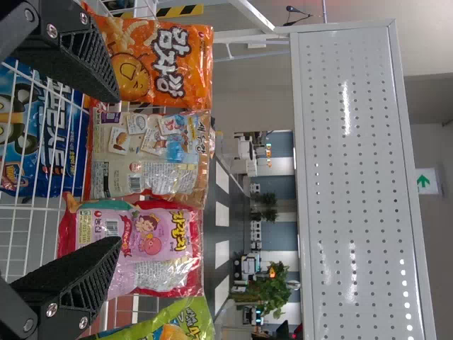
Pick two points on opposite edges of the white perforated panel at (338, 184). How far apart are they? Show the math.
True size ≈ 19.4 cm
Edge pixels: (297, 189), (415, 177)
Apparent size = √((415 − 297)² + (189 − 177)²) = 119 px
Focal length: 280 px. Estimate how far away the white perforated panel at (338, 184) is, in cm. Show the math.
Distance from the camera = focal length × true size / apparent size = 280 × 19.4 / 119 = 45.6 cm
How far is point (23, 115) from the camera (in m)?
0.432
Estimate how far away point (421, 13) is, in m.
1.677
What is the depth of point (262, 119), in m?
2.224
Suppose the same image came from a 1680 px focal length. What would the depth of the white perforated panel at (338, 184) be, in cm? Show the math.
Distance from the camera = focal length × true size / apparent size = 1680 × 19.4 / 119 = 273.9 cm
